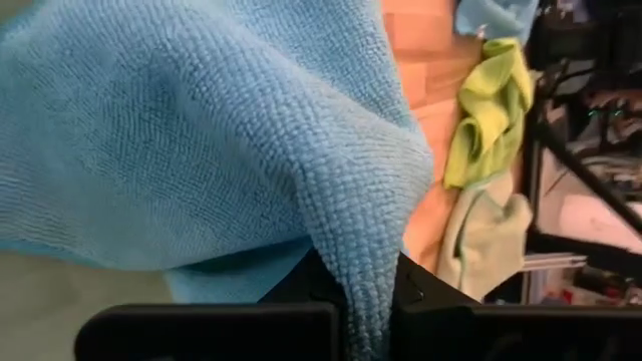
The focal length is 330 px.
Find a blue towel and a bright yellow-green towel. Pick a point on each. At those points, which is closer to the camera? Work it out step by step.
Blue towel: at (182, 163), depth ≈ 10.4 cm
Bright yellow-green towel: at (496, 91), depth ≈ 42.4 cm
Comparison: 10.4 < 42.4
Answer: blue towel
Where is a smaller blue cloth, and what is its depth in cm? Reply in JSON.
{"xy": [505, 16], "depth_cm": 40.6}
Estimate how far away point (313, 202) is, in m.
0.07
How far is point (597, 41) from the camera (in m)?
0.49
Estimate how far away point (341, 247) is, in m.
0.07
